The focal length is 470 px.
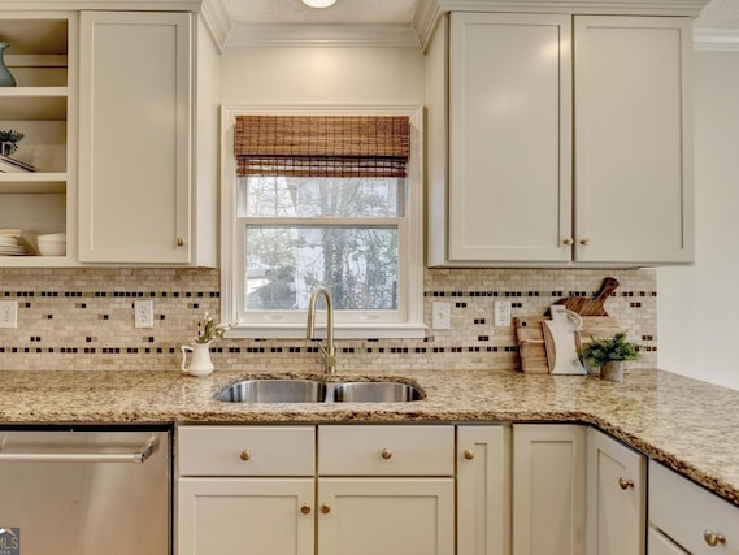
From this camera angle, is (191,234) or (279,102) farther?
(279,102)

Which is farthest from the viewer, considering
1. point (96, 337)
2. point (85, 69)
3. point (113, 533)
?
point (96, 337)

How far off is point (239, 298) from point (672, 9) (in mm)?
2090

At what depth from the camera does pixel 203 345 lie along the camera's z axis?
1871 millimetres

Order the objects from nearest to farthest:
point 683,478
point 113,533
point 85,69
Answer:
point 683,478 → point 113,533 → point 85,69

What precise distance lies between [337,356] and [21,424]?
45.5 inches

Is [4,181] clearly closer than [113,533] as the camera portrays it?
No

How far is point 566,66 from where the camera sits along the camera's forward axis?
1810 millimetres

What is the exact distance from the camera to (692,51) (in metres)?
1.95

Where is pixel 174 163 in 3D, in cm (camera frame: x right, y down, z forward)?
(-73, -43, 174)

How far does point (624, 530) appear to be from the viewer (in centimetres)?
130

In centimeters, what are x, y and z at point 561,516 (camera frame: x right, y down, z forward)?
(60, 74, 148)

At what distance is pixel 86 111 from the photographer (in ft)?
5.61

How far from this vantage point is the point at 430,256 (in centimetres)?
204

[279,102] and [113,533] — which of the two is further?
[279,102]

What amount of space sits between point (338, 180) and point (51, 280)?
1345 mm

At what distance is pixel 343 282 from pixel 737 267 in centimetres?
178

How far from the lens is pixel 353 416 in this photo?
1.43 m

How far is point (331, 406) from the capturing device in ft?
4.88

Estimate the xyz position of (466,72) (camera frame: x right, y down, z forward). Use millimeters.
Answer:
(369, -781, 1796)

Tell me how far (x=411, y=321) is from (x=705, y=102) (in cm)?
166

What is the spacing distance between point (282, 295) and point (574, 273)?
4.33 feet

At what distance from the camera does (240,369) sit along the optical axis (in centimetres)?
204
